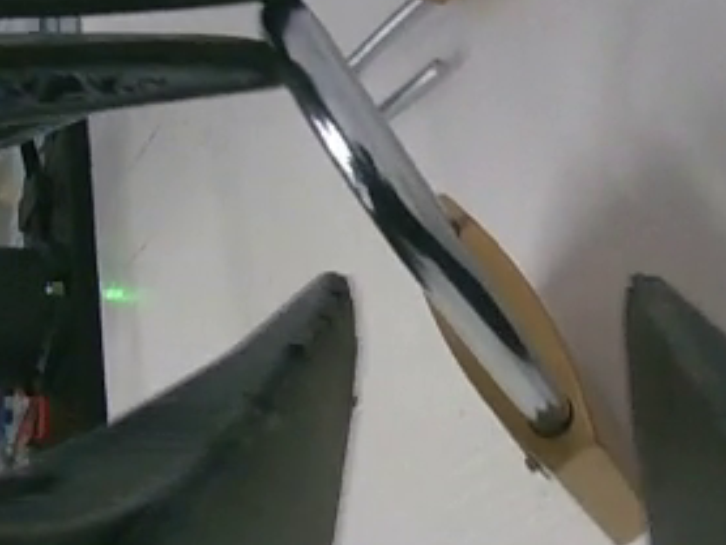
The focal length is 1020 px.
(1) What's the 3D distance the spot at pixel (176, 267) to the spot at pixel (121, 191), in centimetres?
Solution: Approximately 7.6 centimetres.
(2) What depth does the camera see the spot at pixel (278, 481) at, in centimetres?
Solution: Approximately 10.0 centimetres.
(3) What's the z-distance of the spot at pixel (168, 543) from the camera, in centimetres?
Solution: Approximately 6.9 centimetres.
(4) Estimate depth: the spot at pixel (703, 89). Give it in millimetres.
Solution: Approximately 181 millimetres.
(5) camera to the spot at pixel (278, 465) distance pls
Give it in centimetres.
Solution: Approximately 10.0 centimetres.
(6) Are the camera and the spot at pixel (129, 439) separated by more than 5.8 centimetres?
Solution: Yes.
